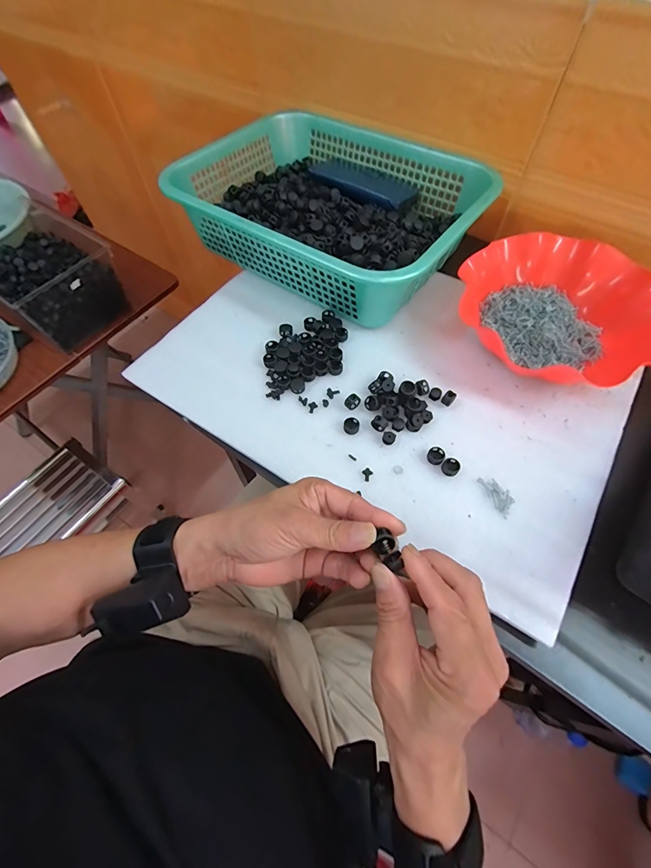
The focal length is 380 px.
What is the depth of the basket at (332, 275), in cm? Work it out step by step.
Opposite edges: (191, 152), (436, 271)
Real span ~ 37.8 cm
Span in pixels = sqrt((436 - 191)**2 + (271 - 152)**2) = 272 px
Distance from the camera = focal length * real span / span in pixels = 380 * 37.8 / 272 = 52.8 cm
